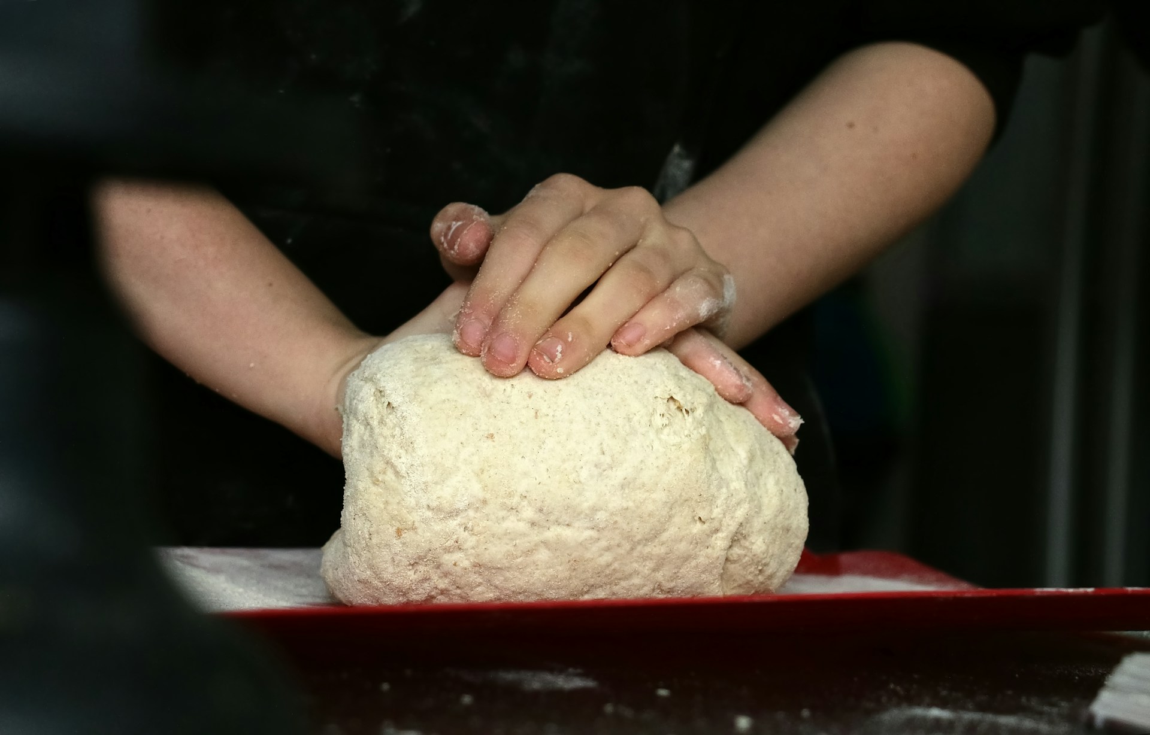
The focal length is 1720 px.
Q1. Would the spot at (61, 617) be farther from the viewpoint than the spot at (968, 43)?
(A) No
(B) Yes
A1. A

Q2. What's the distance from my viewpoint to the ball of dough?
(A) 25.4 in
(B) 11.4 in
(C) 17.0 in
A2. A

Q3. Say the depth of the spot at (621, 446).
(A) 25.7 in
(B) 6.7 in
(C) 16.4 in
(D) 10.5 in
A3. A

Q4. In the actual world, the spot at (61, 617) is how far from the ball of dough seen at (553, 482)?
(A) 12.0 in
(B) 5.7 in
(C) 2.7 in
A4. A

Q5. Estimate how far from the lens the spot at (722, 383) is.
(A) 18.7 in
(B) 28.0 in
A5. B

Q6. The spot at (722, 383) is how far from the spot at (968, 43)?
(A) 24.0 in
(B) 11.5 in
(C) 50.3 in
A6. B

